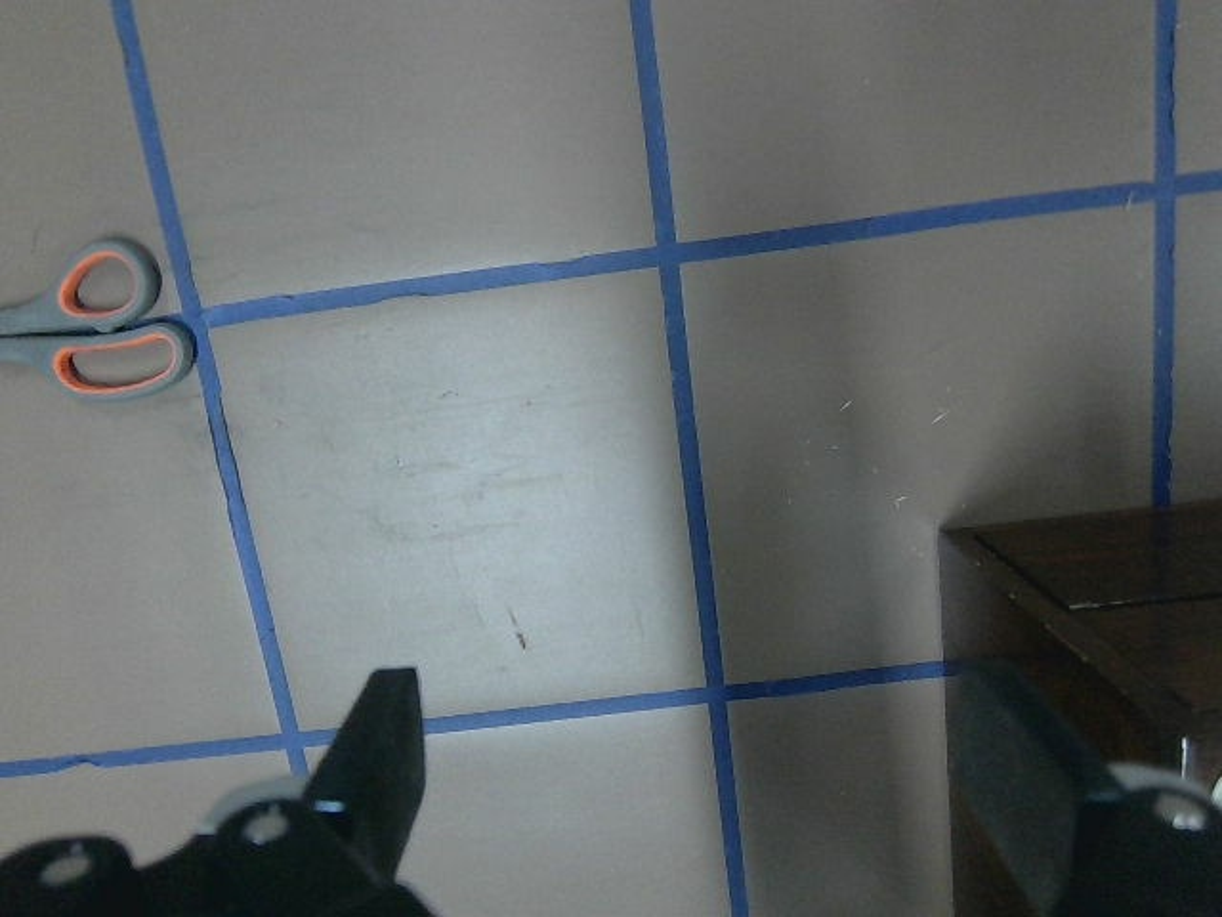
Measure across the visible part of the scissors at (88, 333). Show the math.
True size ≈ 6.3 cm
Endpoints: (61, 277), (119, 397)
Apparent size = sqrt((119 - 61)^2 + (397 - 277)^2) = 133 px
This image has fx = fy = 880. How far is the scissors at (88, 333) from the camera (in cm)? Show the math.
Distance from the camera = focal length * true size / apparent size = 880 * 6.3 / 133 = 41.7 cm
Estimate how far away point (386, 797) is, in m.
0.115
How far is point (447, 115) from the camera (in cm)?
42.1
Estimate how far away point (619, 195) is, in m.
0.426
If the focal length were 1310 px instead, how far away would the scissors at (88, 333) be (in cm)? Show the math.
Distance from the camera = focal length * true size / apparent size = 1310 * 6.3 / 133 = 62.1 cm
